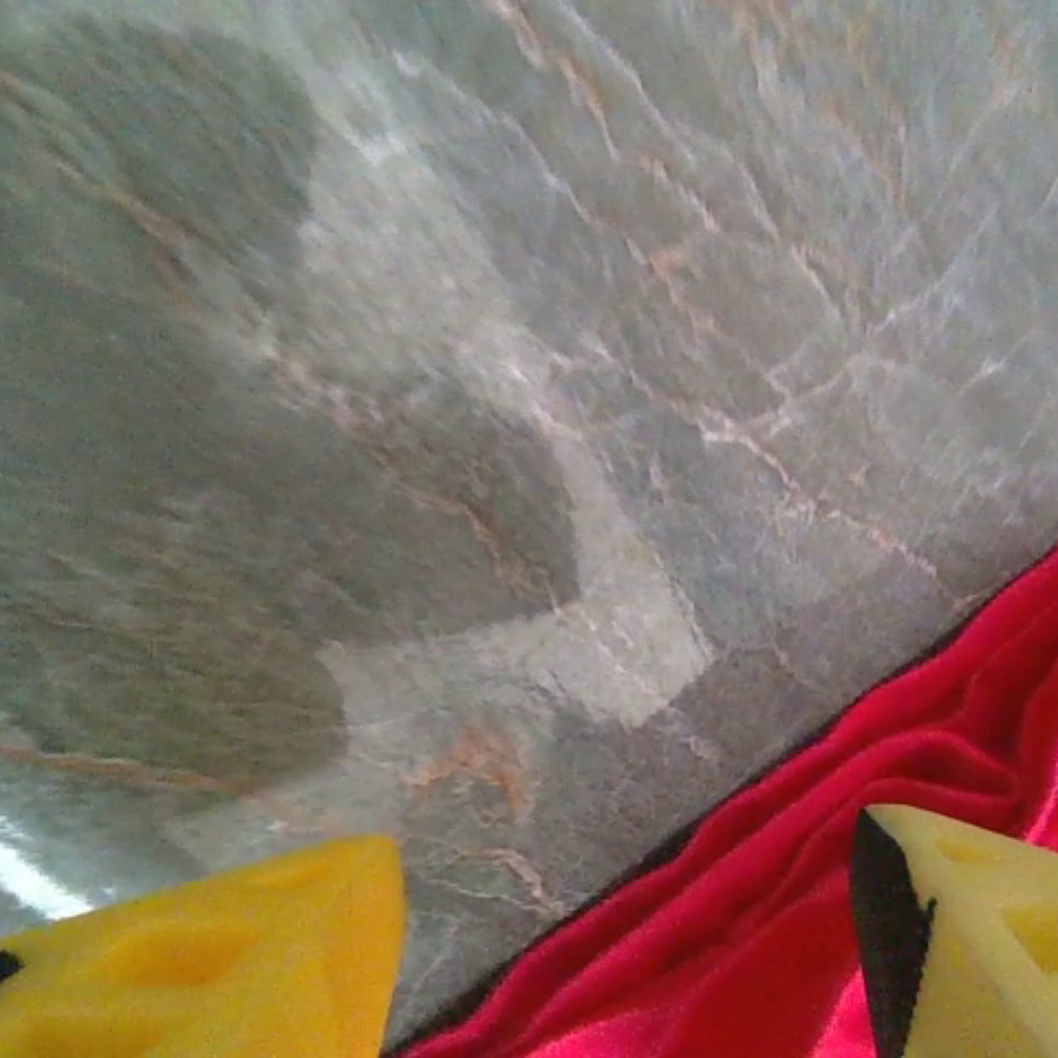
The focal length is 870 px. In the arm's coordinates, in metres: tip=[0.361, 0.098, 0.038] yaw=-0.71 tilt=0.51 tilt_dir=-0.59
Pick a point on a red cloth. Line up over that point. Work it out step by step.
Red cloth: at (1056, 728)
Where the gripper would land: (525, 724)
Gap right in the picture: about 0.079 m
Gap up in the picture: about -0.015 m
Picture right, in the arm's axes = (cos(yaw), sin(yaw)) = (cos(-0.71), sin(-0.71)) = (0.758, -0.652)
Picture up, in the arm's axes = (-sin(yaw), cos(yaw)) = (0.652, 0.758)
Move = gap right * picture right + gap up * picture up = 0.079 * (0.758, -0.652) + (-0.015) * (0.652, 0.758) = (0.050, -0.063) m
Goal = tip + move = (0.361, 0.098) + (0.050, -0.063) = (0.411, 0.035) m
Distance to move = sqrt(0.050^2 + (-0.063)^2) = 0.080 m
Lined up already (within 0.02 m)? 0.080 >= 0.02, so no
